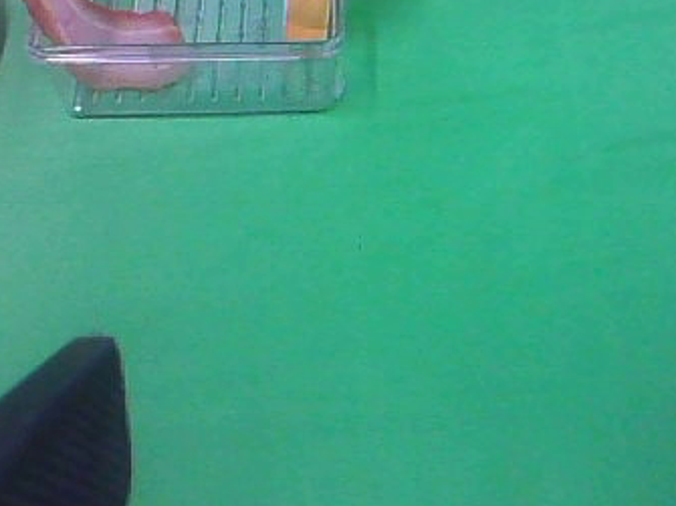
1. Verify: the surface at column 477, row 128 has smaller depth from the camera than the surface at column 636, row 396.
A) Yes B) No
B) No
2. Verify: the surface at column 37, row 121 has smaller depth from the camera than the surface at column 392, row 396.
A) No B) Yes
A) No
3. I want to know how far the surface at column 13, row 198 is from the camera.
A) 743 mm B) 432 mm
B) 432 mm
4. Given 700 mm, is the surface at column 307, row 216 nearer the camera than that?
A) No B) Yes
B) Yes
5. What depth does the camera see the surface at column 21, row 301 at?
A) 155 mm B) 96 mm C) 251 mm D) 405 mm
D) 405 mm
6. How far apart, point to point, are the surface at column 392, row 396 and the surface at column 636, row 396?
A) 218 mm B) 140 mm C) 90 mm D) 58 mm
C) 90 mm
